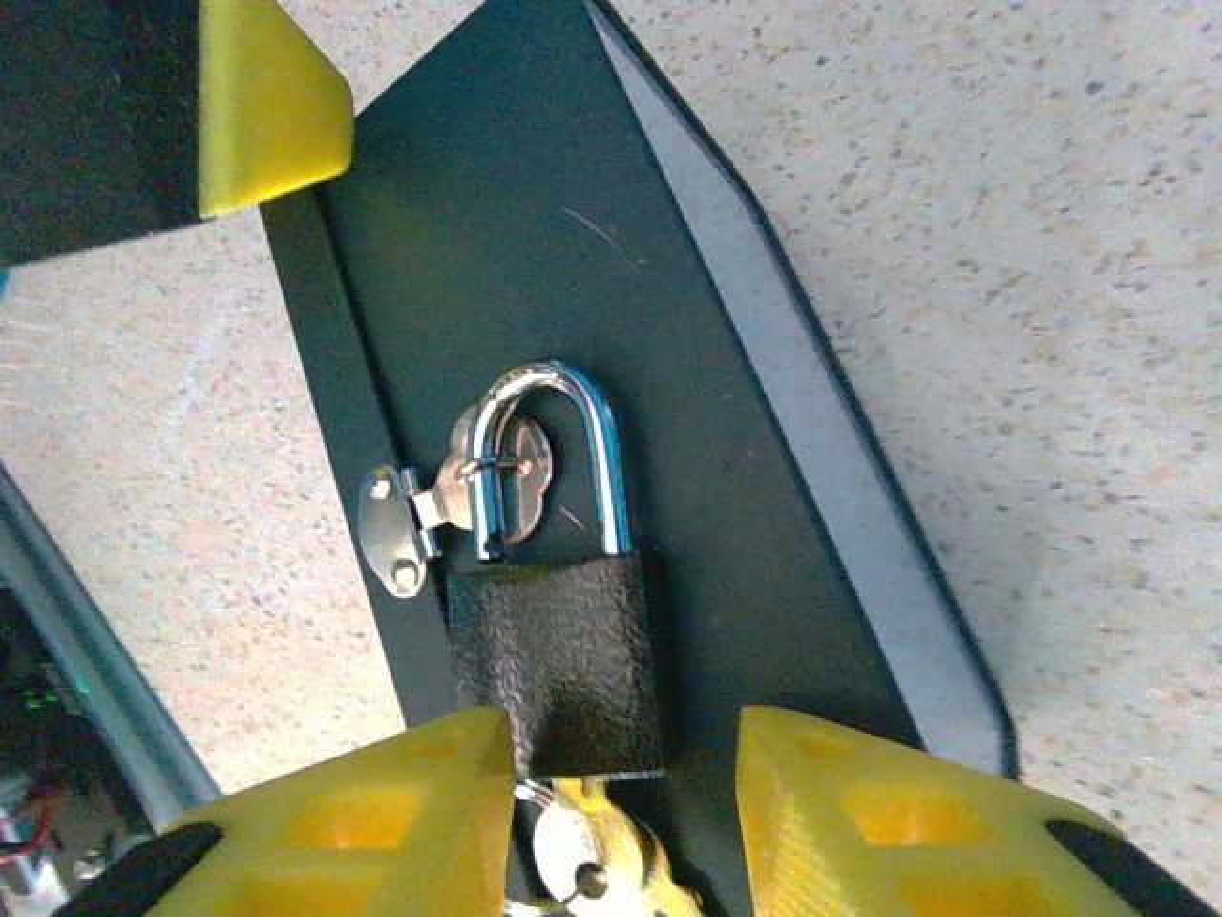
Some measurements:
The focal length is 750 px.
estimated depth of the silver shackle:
11 cm
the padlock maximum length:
6 cm
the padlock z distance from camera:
10 cm
